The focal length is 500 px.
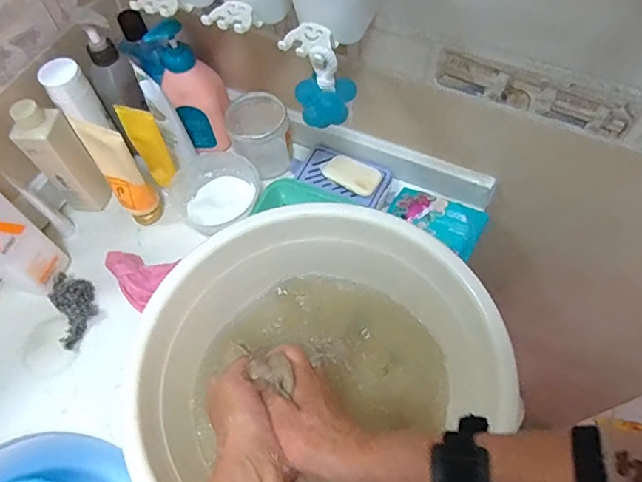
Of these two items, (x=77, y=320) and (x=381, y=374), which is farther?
(x=77, y=320)

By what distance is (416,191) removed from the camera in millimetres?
667

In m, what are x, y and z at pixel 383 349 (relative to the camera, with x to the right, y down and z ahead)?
(0.070, 0.121, 0.555)

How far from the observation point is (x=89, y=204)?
26.92 inches

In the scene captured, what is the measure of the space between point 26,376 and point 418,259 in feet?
1.552

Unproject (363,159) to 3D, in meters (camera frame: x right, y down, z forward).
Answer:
(0.059, -0.113, 0.683)

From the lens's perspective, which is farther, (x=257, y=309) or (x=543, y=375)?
(x=543, y=375)

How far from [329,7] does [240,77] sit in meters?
0.277

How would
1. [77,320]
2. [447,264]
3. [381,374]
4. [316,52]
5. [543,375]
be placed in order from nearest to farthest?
1. [316,52]
2. [447,264]
3. [381,374]
4. [77,320]
5. [543,375]

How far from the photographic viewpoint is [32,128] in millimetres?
562

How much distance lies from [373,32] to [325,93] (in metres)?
0.111

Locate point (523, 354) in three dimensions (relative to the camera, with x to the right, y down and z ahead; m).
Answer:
(0.416, 0.233, 1.020)

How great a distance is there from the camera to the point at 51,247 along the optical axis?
2.021 ft

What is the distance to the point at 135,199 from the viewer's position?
2.061 ft

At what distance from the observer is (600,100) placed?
0.472 meters

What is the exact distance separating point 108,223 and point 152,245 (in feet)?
0.269

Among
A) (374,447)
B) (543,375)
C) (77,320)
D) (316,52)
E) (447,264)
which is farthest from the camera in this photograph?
(543,375)

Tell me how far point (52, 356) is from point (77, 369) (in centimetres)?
3.8

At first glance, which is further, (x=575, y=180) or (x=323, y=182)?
(x=323, y=182)

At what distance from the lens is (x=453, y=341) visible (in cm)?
51.4

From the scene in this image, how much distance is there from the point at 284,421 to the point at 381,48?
0.396m

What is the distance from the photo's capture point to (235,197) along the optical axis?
2.220 feet

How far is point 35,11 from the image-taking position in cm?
57.6
